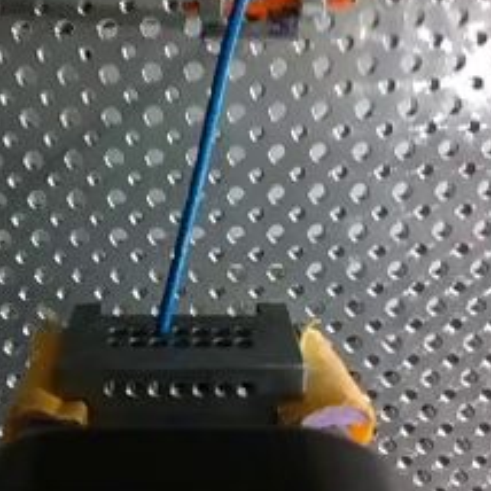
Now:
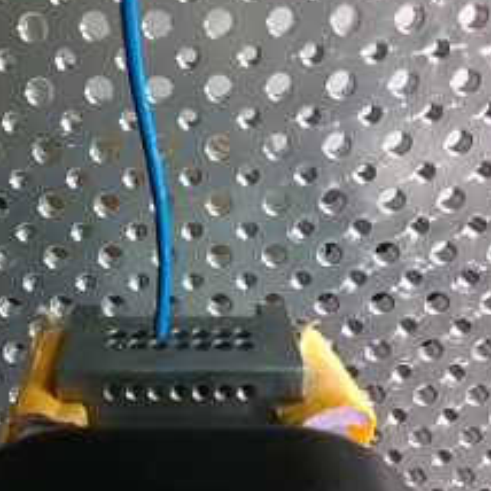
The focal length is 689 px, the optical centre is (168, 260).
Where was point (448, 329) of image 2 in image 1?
out of view
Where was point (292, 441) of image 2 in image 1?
on the gripper
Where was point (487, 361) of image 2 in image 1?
out of view
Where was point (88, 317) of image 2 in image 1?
on the gripper
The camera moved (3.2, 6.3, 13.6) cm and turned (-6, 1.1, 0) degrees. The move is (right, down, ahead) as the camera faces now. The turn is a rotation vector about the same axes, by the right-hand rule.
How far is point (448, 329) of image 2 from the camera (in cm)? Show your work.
Match in image 1: out of view, so can't triangulate
Estimated depth ~ 26.2 cm
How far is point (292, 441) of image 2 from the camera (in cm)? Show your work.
Match in image 1: it moves with the camera, so can't triangulate
Estimated depth ~ 8.8 cm
